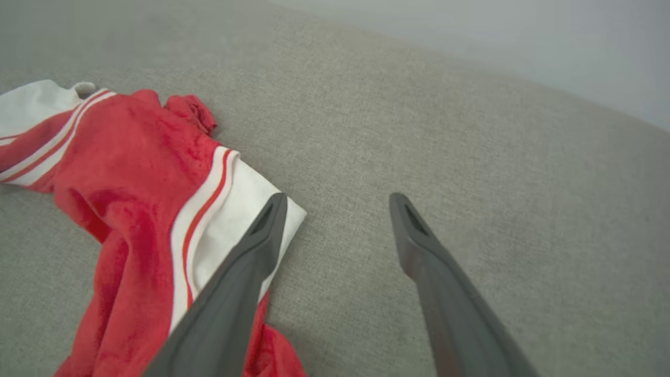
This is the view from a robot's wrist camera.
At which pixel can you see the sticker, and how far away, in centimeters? No sticker in view, so I can't say.
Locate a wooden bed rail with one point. I'd need a view that shows the wooden bed rail, and this one doesn't.
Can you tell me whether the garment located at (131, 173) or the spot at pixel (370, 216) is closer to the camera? Of the garment located at (131, 173) and the spot at pixel (370, 216), the shallower in depth is the garment located at (131, 173).
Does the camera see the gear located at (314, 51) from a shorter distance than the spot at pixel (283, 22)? I'd need a view that shows the gear, and this one doesn't.
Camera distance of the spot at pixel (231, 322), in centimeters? From the lens, the spot at pixel (231, 322) is about 6.3 cm away.
